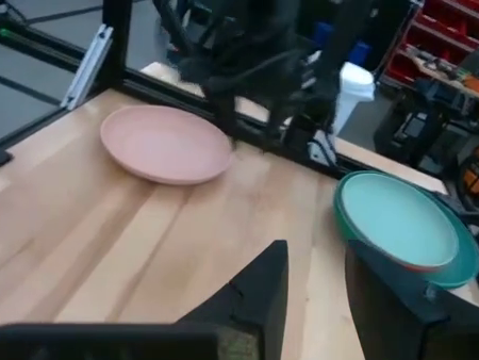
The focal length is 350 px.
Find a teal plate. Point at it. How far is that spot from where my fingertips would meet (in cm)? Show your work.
Where the fingertips would meet: at (314, 253), depth: about 10.9 cm
Teal plate: at (392, 213), depth: about 56.7 cm
Forward = object depth - fingertip depth = 56.7 - 10.9 = 45.8 cm
Right of the fingertips: about 17.2 cm
Down from the fingertips: about 1.3 cm
Distance = sqrt(forward^2 + right^2 + down^2) = sqrt(45.8^2 + 17.2^2 + 1.3^2) = 48.9 cm
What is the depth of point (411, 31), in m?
3.71
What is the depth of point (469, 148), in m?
2.98
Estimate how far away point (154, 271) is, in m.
0.38
